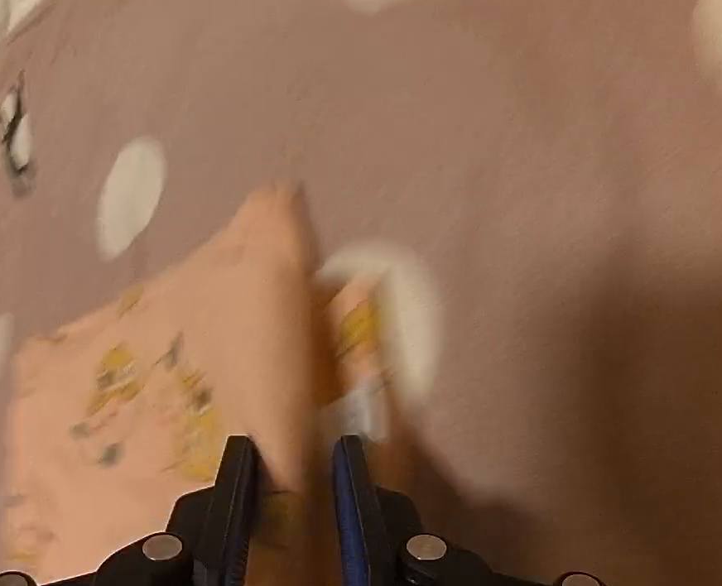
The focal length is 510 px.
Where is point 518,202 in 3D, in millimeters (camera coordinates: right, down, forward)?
(45, -26, 139)

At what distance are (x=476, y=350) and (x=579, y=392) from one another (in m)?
0.03

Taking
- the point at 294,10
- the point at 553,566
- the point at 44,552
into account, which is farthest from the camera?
the point at 294,10

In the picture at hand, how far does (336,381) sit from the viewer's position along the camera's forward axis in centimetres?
13.7

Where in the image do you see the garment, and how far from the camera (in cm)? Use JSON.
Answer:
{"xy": [169, 401], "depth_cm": 14.9}

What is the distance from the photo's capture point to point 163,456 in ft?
0.47

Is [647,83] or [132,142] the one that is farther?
[132,142]

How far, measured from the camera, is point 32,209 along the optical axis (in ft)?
1.06

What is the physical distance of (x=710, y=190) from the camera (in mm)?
108

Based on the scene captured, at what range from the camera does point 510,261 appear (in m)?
0.13

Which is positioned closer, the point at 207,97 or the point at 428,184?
the point at 428,184

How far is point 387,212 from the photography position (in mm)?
165

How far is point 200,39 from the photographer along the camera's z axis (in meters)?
0.25

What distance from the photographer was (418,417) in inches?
5.20

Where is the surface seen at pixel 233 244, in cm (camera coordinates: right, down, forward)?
(-4.4, -1.7, 17.1)

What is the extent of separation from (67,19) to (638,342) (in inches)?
16.19

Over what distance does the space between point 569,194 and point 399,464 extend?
8.6 centimetres

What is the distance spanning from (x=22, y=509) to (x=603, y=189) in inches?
9.66
